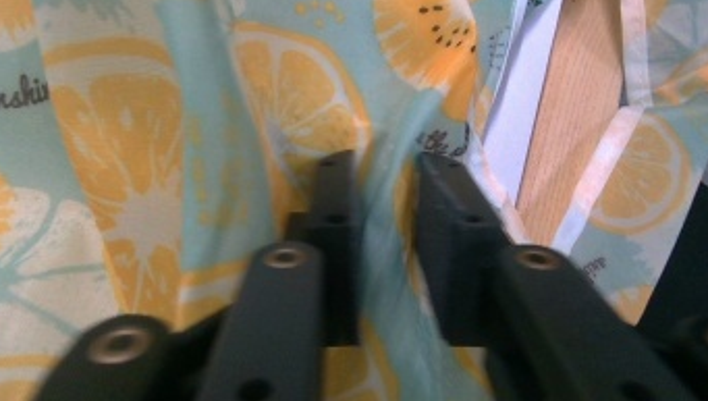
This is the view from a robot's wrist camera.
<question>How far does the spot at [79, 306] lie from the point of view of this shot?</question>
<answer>The spot at [79, 306] sits about 0.11 m away.</answer>
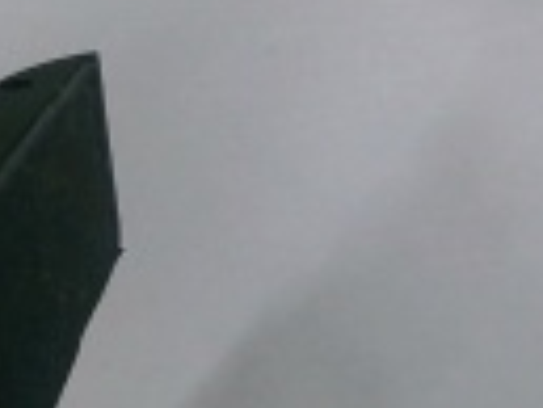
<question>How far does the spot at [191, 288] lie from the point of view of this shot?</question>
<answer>The spot at [191, 288] sits about 0.15 m away.</answer>
